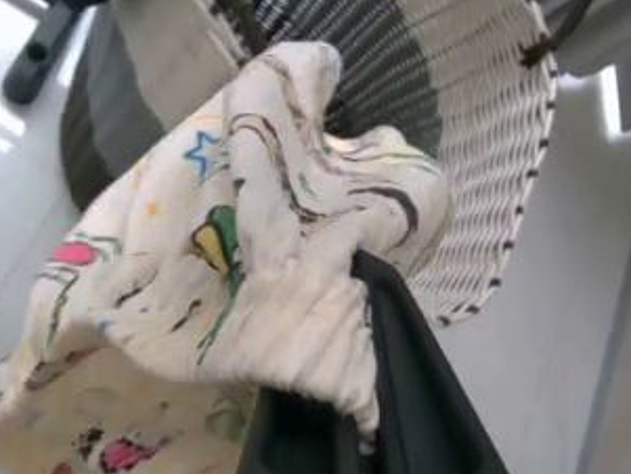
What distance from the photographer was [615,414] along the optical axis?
3.995 ft

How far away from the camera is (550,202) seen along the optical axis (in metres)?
1.26

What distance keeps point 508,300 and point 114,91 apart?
79.5 centimetres

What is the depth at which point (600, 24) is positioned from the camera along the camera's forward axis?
1171 mm

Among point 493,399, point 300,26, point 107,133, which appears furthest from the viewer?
point 493,399

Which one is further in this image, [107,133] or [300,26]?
[300,26]

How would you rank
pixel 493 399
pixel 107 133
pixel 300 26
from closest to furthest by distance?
pixel 107 133, pixel 300 26, pixel 493 399

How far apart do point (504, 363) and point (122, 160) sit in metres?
0.76

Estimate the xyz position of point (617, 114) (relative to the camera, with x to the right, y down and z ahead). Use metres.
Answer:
(0.589, -0.236, 1.360)

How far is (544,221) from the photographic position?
4.100 ft

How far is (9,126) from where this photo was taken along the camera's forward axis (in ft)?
2.70

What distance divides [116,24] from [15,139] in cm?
32.4

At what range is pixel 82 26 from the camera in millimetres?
876

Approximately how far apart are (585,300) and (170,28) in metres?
1.02

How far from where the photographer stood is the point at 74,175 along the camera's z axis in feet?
2.60

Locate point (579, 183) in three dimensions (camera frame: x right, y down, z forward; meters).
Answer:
(0.501, -0.098, 1.312)

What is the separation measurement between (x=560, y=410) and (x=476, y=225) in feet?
2.37

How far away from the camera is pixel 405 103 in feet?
2.57

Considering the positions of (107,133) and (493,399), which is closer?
(107,133)

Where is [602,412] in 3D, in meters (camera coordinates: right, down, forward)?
(0.527, 0.322, 1.233)

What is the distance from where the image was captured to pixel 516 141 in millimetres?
637

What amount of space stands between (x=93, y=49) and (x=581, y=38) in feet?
2.86
